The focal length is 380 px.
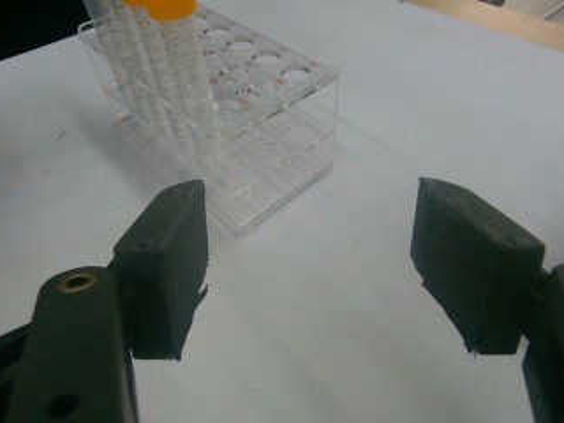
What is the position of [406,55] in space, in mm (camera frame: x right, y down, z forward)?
(112, -140, 342)

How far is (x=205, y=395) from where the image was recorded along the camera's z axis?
0.168m

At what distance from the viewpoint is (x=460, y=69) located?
32.5 centimetres

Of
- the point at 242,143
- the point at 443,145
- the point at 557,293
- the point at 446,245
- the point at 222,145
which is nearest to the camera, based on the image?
the point at 557,293

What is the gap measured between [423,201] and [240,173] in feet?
0.445

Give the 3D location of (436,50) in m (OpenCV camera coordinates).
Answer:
(0.140, -0.147, 0.346)

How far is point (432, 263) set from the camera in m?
0.094

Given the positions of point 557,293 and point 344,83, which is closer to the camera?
point 557,293

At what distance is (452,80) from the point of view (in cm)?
31.5

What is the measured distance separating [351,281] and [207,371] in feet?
0.275

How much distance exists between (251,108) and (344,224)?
3.46 inches

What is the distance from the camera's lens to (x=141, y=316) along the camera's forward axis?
75 mm

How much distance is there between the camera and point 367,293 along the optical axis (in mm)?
197

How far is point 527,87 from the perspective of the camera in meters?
0.304

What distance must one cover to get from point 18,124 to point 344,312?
290 millimetres

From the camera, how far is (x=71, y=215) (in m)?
0.239

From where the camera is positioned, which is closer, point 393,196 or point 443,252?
point 443,252
